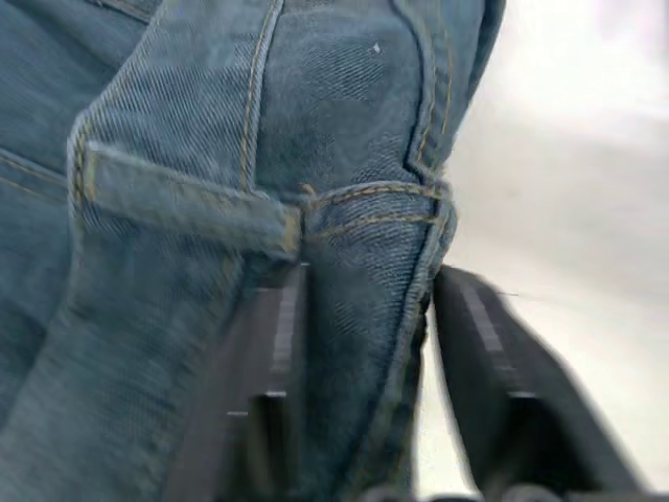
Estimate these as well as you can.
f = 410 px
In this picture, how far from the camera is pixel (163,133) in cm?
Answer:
approximately 10.5 cm
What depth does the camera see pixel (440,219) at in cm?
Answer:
approximately 9.8 cm
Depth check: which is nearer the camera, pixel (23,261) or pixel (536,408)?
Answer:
pixel (536,408)
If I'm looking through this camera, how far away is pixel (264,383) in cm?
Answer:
approximately 6.2 cm
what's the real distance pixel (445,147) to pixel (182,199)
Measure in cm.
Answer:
approximately 7.1 cm
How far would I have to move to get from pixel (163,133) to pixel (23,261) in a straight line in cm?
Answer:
approximately 4.9 cm
